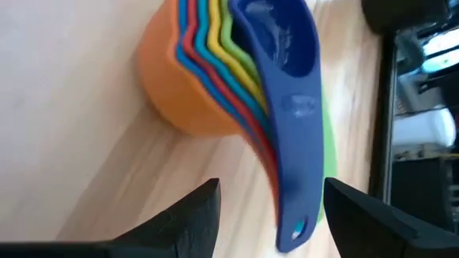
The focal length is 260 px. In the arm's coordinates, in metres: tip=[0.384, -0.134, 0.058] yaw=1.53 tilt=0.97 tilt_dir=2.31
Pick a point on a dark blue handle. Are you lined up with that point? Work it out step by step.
Dark blue handle: pixel (299, 158)
Going straight down, the gripper lands at: (275, 187)
Gap right in the picture ≈ 0.006 m
Gap up in the picture ≈ 0.012 m
Picture right, in the arm's axes = (cos(yaw), sin(yaw)) = (cos(1.53), sin(1.53)) = (0.041, 0.999)
Picture up, in the arm's axes = (-sin(yaw), cos(yaw)) = (-0.999, 0.041)
Move = gap right × picture right + gap up × picture up = 0.006 × (0.041, 0.999) + 0.012 × (-0.999, 0.041) = (-0.012, 0.006) m
Target = tip + move = (0.384, -0.134) + (-0.012, 0.006) = (0.372, -0.128) m
Length of the move = √((-0.012)² + 0.006²) = 0.013 m
Lined up (within 0.02 m)? 0.013 < 0.02, so yes
